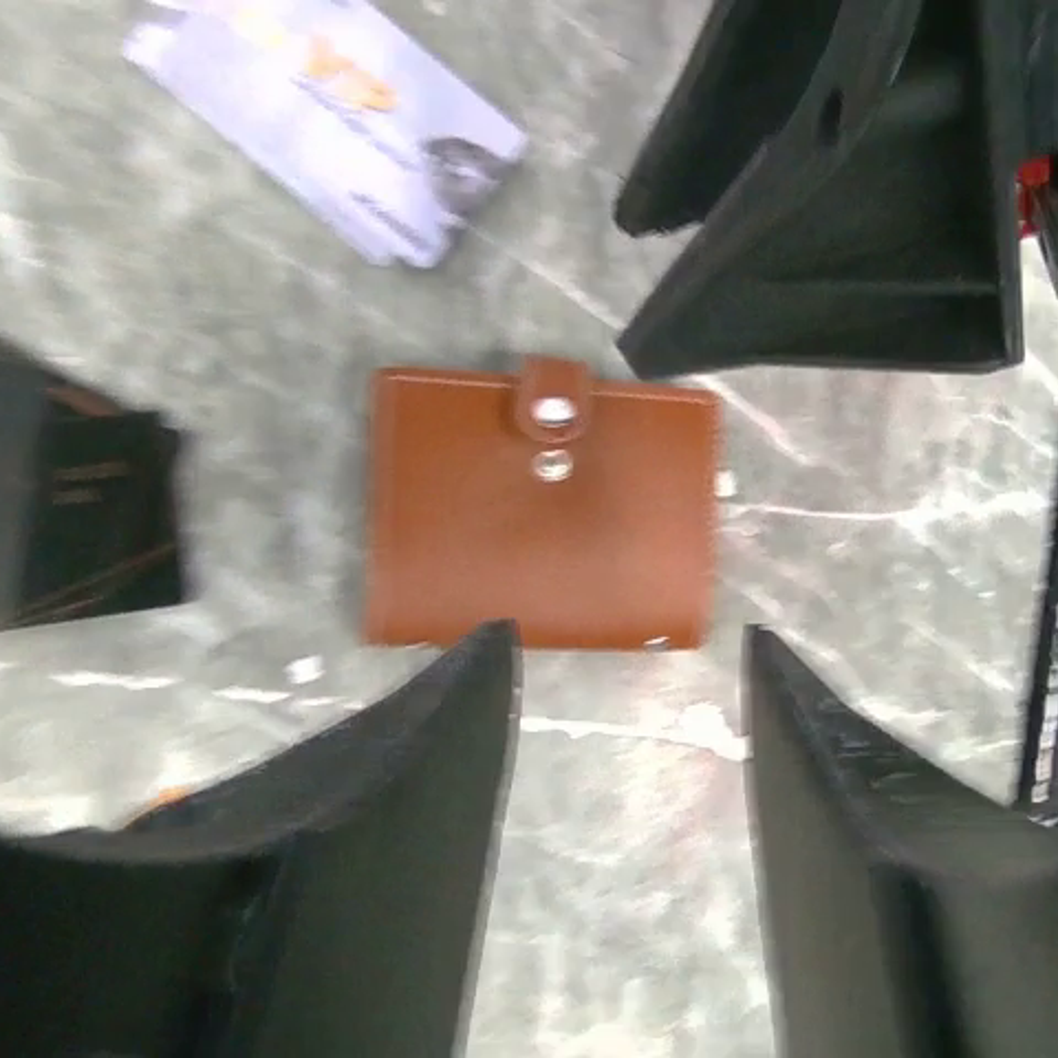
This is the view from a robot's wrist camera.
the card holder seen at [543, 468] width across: 10.4cm
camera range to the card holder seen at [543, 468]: 28.0cm
